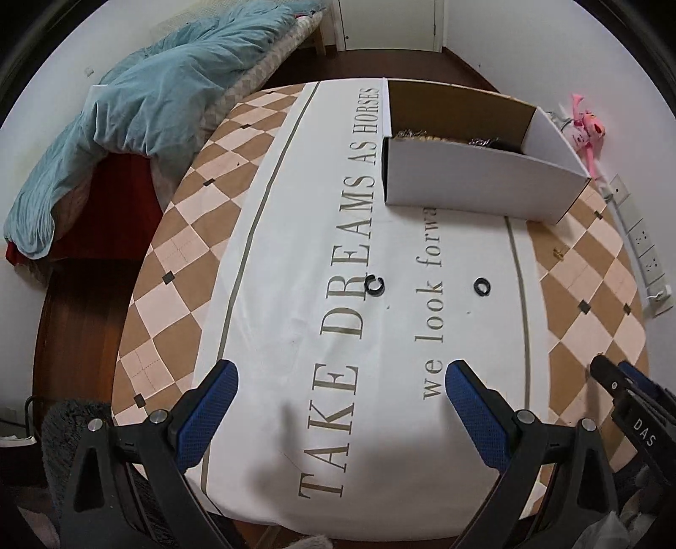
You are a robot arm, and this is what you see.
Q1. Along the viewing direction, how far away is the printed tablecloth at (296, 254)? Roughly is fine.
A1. 0.18 metres

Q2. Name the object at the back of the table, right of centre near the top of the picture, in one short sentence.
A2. It is an open white box.

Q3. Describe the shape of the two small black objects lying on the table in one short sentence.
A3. They are ring-shaped.

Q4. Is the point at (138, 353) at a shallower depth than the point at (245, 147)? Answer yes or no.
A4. Yes

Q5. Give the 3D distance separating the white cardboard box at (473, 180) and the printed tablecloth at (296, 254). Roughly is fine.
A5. 0.14 metres

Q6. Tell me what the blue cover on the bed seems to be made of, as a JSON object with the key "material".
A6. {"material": "fabric"}

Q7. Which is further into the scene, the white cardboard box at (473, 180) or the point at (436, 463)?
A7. The white cardboard box at (473, 180)

